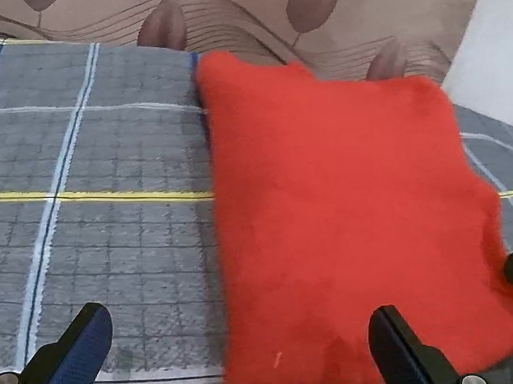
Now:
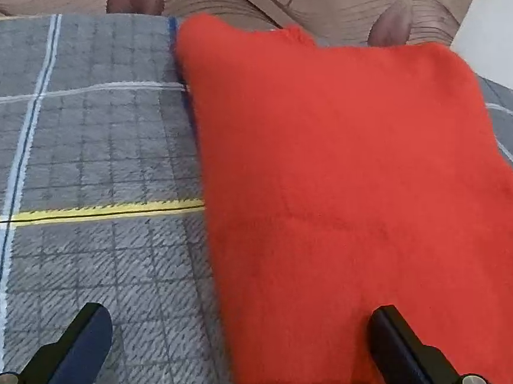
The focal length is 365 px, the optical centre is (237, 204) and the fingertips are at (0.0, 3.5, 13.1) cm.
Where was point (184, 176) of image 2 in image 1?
[199, 175]
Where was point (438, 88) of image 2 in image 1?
[415, 113]
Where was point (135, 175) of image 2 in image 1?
[159, 172]
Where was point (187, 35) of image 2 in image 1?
[206, 68]
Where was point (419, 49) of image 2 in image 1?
[403, 82]
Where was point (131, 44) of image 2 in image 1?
[158, 72]
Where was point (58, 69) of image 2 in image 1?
[96, 88]
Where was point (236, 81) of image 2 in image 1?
[243, 101]
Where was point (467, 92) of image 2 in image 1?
[441, 117]
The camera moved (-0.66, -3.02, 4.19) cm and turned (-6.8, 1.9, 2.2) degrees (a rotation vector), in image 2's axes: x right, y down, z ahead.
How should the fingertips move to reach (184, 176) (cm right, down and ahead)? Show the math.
In image 1: (199, 175)
Lens distortion: small
Without the rotation = (199, 175) rotated by (6.8, -1.9, -2.2) degrees = (184, 132)
Shift in y = 132 − 176 = -44 px
Pixels from centre = 132 − 204 = -72 px
Depth = (focal length × move down − pixels from centre × move ahead) ÷ shift = (365 × (-3.02) − (-72) × 4.19) ÷ (-44) = (-1102.3 − (-301.68)) ÷ (-44) = -800.62 ÷ (-44) = 18.2 cm
Right of the camera = (x − centre x) × depth ÷ focal length = (184 − 237) × 18.2 ÷ 365 = -2.6 cm
Down from the camera = (y − centre y) × depth ÷ focal length = (176 − 204) × 18.2 ÷ 365 = -1.4 cm
From the fingertips = (right, down, depth) − fingertips = (-2.6, -1.4, 18.2) − (0.0, 3.5, 13.1) = (-2.6, -4.9, 5.1) cm
Would the fingertips close on that exact spot? no
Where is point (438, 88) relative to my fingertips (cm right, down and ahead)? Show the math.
In image 1: (415, 113)
Lens distortion: too large to triangulate
Estimated depth ≈ 20.1 cm
Right of the camera ≈ 12.9 cm
Down from the camera ≈ -7.5 cm
From the fingertips = (right, down, depth) − fingertips = (12.9, -7.5, 20.1) − (0.0, 3.5, 13.1) = (12.9, -11.0, 7.0) cm
Would the fingertips close on that exact spot? no
